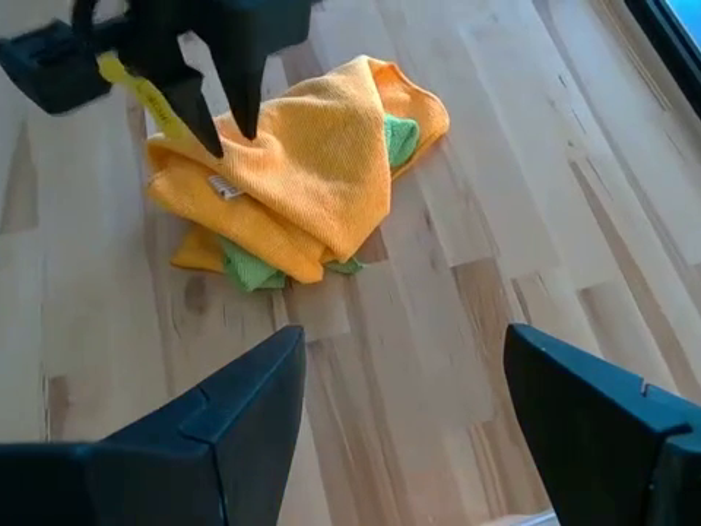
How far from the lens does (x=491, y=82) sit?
44.5 cm

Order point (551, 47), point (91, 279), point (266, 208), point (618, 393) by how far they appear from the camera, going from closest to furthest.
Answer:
point (618, 393) < point (266, 208) < point (91, 279) < point (551, 47)

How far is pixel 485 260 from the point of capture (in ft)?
1.241

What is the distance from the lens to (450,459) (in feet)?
1.064

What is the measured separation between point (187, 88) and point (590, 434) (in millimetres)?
254

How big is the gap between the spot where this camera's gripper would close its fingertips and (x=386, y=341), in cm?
25.0

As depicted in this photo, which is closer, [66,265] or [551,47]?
[66,265]

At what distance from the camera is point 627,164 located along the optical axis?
410mm

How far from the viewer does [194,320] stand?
36.3cm

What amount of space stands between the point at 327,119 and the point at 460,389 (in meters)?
0.225

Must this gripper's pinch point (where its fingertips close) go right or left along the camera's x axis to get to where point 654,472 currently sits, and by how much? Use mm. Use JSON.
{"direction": "right", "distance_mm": 24}

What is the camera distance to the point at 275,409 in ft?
0.266

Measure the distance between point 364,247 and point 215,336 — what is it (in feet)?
0.437

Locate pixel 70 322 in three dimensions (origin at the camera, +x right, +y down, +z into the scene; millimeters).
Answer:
(-211, 45, 363)

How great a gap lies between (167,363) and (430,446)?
19.8cm

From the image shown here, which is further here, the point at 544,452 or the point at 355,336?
the point at 355,336

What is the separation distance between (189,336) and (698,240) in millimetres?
417

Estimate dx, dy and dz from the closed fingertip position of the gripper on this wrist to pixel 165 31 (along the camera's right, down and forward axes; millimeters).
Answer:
(-107, -134, 130)

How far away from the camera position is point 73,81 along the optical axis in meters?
0.218

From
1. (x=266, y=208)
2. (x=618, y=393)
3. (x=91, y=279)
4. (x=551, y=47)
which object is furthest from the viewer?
(x=551, y=47)

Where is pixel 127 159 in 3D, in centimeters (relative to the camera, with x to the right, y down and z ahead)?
(-19.2, -8.9, 41.6)

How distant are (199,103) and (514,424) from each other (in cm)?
29.4

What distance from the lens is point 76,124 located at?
1.413 ft

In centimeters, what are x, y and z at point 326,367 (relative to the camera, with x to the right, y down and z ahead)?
(-1.7, 7.6, 34.9)

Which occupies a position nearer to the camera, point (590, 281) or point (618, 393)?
point (618, 393)

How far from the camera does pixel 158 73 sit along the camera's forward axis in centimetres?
24.6

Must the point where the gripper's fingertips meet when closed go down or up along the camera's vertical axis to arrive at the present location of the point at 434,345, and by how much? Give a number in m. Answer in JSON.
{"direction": "down", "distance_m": 0.043}
